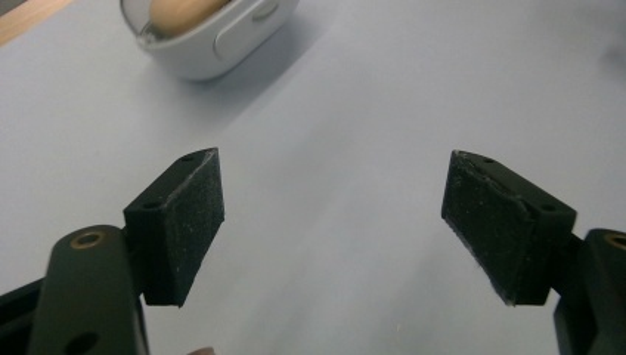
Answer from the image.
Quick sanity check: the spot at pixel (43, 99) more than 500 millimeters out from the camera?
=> no
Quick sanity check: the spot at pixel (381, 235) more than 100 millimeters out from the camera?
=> yes
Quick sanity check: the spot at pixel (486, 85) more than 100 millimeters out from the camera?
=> yes
